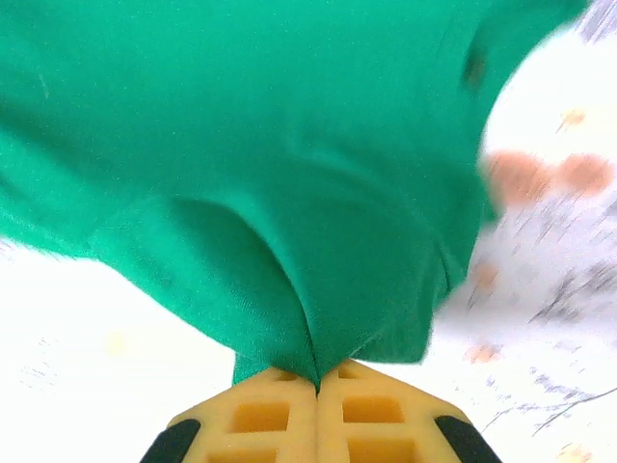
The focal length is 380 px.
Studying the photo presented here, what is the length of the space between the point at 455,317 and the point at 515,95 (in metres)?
0.152

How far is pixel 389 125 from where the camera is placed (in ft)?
0.841

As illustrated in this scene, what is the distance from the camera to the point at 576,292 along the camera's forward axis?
0.216 meters

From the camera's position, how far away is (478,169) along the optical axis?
24.1 centimetres

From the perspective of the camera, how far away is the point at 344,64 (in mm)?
269

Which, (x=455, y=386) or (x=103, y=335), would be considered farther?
(x=103, y=335)

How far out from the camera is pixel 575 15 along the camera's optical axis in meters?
0.251

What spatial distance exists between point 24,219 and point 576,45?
391mm

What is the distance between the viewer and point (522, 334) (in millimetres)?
216

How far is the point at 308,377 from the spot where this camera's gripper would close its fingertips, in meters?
0.015

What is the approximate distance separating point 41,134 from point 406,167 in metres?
0.252

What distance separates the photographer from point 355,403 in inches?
2.84

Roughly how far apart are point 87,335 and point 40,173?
0.387 feet

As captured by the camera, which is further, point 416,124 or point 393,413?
point 416,124

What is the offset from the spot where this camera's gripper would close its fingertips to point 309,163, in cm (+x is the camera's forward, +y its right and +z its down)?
(15.4, -0.2, -8.0)

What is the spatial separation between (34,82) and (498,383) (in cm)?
37.4

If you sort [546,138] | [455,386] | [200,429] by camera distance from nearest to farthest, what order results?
[200,429] < [455,386] < [546,138]

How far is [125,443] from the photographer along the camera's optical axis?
0.247m

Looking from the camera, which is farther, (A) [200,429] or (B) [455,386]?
(B) [455,386]

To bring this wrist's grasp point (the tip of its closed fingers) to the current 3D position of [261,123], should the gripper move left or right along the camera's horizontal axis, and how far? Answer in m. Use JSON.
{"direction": "left", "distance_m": 0.036}

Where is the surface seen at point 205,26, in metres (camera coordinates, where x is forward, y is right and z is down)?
(0.281, -0.079, -0.154)

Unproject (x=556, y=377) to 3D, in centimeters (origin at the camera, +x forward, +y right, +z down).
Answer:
(20.8, 13.7, 8.2)

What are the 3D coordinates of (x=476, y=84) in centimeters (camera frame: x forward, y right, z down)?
(25.4, 11.2, -10.0)

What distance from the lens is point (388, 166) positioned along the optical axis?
0.247 m

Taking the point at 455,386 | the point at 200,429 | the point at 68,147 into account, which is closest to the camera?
the point at 200,429

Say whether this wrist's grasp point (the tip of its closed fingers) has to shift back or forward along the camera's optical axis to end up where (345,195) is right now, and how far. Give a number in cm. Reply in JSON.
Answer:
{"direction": "forward", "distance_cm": 13.4}

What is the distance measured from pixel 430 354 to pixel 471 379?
2.6 centimetres
